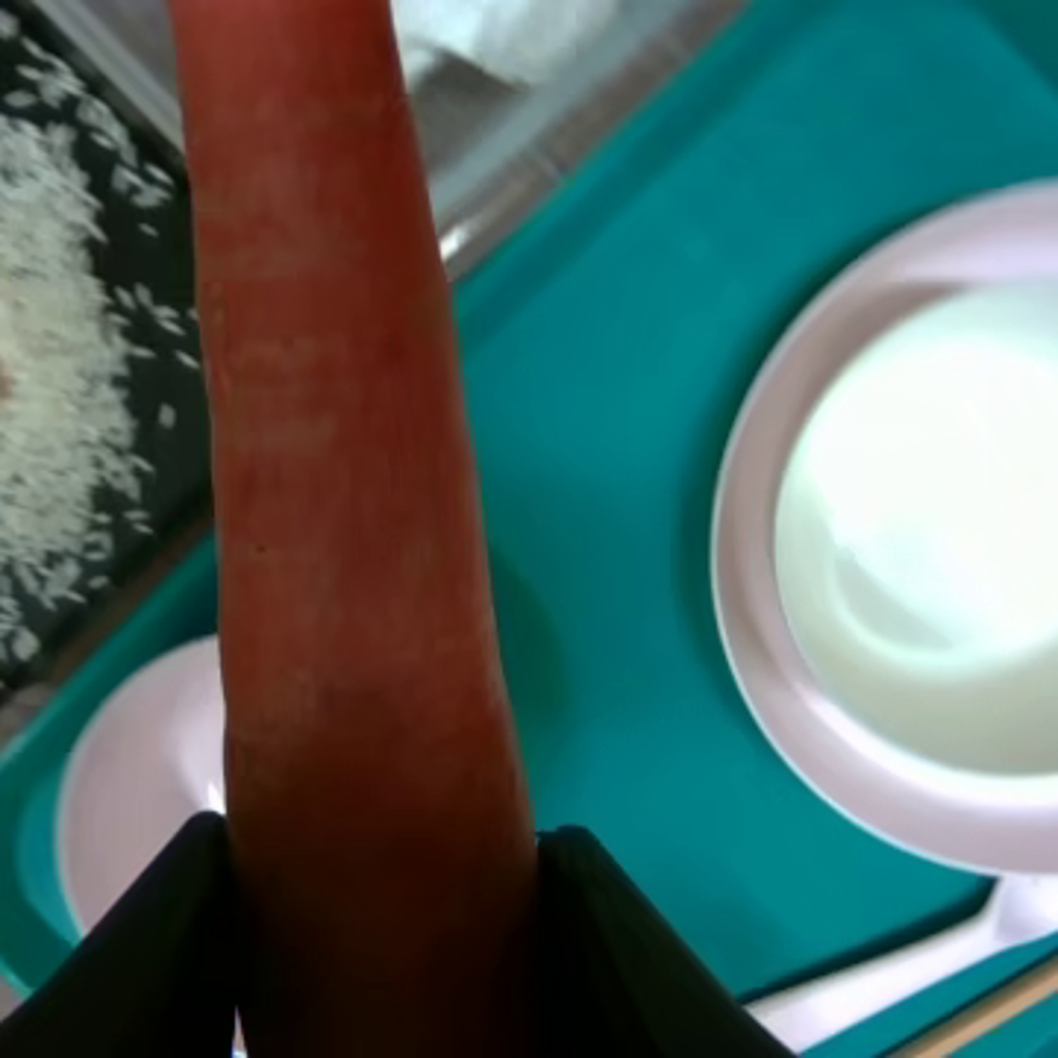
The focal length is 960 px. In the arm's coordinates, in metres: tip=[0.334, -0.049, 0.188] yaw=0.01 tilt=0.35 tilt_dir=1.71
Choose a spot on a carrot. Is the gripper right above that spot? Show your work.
Carrot: at (371, 747)
Spot straight below the gripper: (381, 869)
Offset right in the image ≈ -0.001 m
Offset up in the image ≈ 0.017 m
Image right, in the arm's axes = (cos(yaw), sin(yaw)) = (cos(0.01), sin(0.01)) = (1.000, 0.010)
Image up, in the arm's axes = (-sin(yaw), cos(yaw)) = (-0.010, 1.000)
Move = offset right × image right + offset up × image up = -0.001 × (1.000, 0.010) + 0.017 × (-0.010, 1.000) = (-0.001, 0.017) m
New position = tip + move = (0.334, -0.049) + (-0.001, 0.017) = (0.333, -0.032) m
Distance to move = √((-0.001)² + 0.017²) = 0.017 m
Lined up (within 0.02 m)? 0.017 < 0.02, so yes
